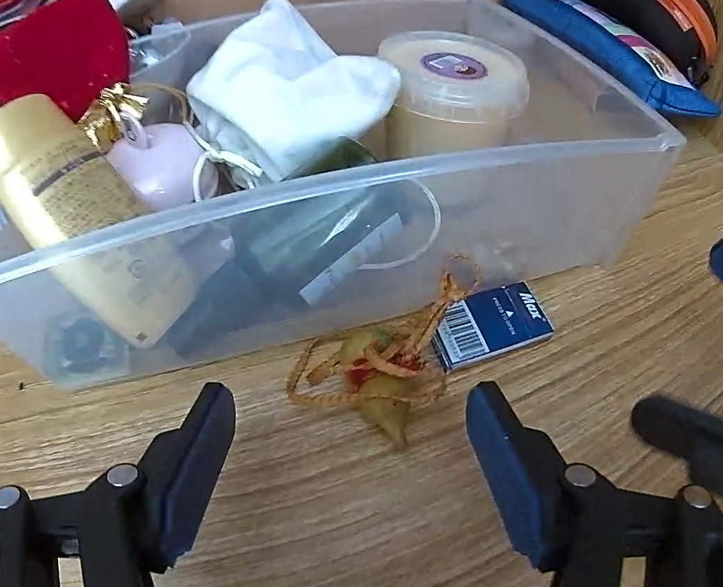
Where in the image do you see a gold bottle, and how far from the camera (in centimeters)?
(71, 192), 11.5 centimeters

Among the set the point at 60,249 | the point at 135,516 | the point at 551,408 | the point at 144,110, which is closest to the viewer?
the point at 135,516

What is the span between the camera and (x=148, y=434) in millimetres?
132

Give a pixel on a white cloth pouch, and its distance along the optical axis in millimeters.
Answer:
(288,87), 148 millimeters

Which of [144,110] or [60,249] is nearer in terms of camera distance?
[60,249]

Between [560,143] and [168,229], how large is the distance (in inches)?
4.35

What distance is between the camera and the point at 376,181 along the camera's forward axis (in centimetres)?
10.1

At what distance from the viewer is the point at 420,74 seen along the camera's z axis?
0.153m

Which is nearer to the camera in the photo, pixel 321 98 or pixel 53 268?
pixel 53 268

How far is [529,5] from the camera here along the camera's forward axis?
294 millimetres

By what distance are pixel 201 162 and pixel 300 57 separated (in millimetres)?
62

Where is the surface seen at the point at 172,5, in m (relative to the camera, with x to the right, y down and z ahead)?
(-0.139, -0.212, 0.243)

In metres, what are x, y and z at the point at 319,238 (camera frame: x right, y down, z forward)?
(-0.011, -0.015, 0.113)

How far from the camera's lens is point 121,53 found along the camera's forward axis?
0.527 feet

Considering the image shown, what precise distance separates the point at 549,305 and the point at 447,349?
5.5 cm

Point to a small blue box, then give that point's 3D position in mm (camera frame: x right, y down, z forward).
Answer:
[495, 325], at (50, 12, 155)

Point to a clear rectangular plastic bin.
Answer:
(492,164)

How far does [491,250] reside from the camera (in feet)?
0.475

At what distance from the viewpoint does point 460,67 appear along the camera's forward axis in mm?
160

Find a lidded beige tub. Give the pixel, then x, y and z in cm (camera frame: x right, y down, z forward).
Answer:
[453, 97], at (3.4, -7.2, 14.5)

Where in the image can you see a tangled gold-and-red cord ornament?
[376, 377]

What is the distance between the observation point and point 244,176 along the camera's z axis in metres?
0.171

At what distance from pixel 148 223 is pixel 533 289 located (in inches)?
5.92
